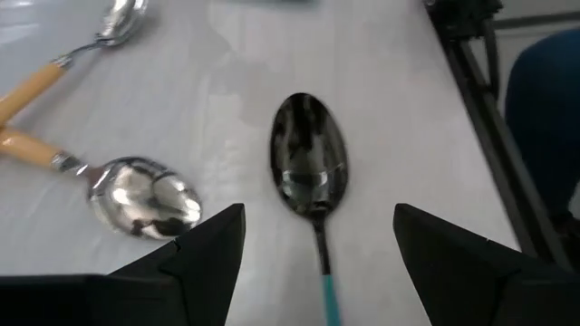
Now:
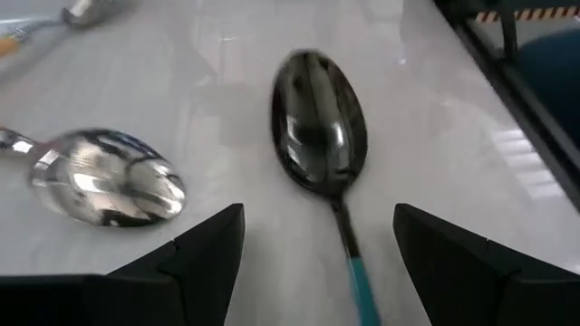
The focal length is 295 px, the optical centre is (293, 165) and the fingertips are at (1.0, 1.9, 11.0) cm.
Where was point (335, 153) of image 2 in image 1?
[318, 190]
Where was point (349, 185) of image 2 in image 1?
[329, 211]
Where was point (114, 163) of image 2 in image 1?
[143, 181]
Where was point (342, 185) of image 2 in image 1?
[322, 211]
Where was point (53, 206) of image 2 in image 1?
[103, 219]
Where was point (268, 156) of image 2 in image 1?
[266, 180]
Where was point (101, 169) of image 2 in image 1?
[134, 187]
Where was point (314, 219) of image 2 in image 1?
[298, 238]
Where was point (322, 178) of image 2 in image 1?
[305, 208]
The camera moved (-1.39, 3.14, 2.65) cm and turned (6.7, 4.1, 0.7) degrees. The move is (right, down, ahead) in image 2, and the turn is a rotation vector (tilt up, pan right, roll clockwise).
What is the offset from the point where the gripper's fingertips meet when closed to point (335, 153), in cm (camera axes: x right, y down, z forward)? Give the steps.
Same point in image 1: (318, 190)
Lens distortion: small
Corrected for the turn = (318, 190) rotated by (-6.7, -4.1, -0.7) degrees = (298, 225)
Disparity in y = 225 - 153 = 72 px
Pixels from centre = 225 - 165 = 60 px
Depth = (focal length * move down - pixels from centre * move ahead) / disparity = (295 * 3.14 - 60 * 2.65) / 72 = (926.3 - 159) / 72 = 767.3 / 72 = 10.7 cm
Right of the camera = (x - centre x) * depth / focal length = (335 - 293) * 10.7 / 295 = 1.5 cm
Down from the camera = (y - centre y) * depth / focal length = (153 - 165) * 10.7 / 295 = -0.4 cm
Offset = (right, down, depth) - fingertips = (1.5, -0.4, 10.7) - (1.0, 1.9, 11.0) = (0.5, -2.3, -0.3) cm
Between the fingers? no
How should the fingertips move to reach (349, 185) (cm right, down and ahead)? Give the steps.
Same point in image 1: (329, 211)
Lens distortion: small
Corrected for the turn = (329, 211) rotated by (-6.7, -4.1, -0.7) degrees = (309, 246)
Disparity in y = 246 - 185 = 61 px
Pixels from centre = 246 - 165 = 81 px
Depth = (focal length * move down - pixels from centre * move ahead) / disparity = (295 * 3.14 - 81 * 2.65) / 61 = (926.3 - 214.65) / 61 = 711.65 / 61 = 11.7 cm
Right of the camera = (x - centre x) * depth / focal length = (349 - 293) * 11.7 / 295 = 2.2 cm
Down from the camera = (y - centre y) * depth / focal length = (185 - 165) * 11.7 / 295 = 0.8 cm
Offset = (right, down, depth) - fingertips = (2.2, 0.8, 11.7) - (1.0, 1.9, 11.0) = (1.2, -1.1, 0.7) cm
Between the fingers? maybe
